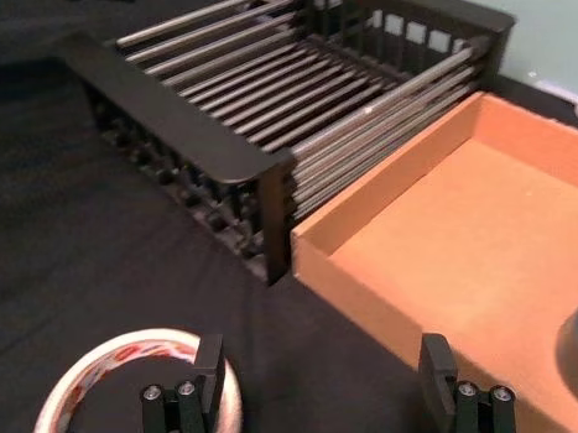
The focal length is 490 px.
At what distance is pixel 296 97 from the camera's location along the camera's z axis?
1.396 feet

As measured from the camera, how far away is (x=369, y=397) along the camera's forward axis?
9.35 inches

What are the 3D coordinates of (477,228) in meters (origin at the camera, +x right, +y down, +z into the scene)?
(0.122, 0.008, 0.312)

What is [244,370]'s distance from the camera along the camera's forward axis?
0.252m

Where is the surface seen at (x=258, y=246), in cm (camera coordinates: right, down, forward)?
(-1.7, 1.7, 27.6)

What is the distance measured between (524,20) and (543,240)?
228mm

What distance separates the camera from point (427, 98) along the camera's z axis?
1.031 feet

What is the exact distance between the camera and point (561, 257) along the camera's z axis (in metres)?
0.291

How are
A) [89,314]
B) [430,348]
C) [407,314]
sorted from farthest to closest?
[89,314] → [407,314] → [430,348]

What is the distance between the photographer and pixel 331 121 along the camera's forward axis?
1.293 ft

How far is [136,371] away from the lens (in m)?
0.254

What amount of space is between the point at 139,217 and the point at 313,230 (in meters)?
0.134

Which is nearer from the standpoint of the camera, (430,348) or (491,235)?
(430,348)

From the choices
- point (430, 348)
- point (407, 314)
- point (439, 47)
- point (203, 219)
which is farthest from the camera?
point (439, 47)

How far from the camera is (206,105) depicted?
0.412m

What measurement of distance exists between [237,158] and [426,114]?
0.157 m

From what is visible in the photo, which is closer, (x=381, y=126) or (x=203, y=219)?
(x=381, y=126)

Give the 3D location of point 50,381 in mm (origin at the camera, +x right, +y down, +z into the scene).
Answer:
(-122, 84, 254)

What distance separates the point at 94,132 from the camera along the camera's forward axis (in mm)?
415

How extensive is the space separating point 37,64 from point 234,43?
0.754 ft

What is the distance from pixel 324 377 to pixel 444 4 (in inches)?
11.27

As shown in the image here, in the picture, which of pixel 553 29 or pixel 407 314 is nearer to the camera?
pixel 407 314

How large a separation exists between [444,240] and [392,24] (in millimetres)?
274
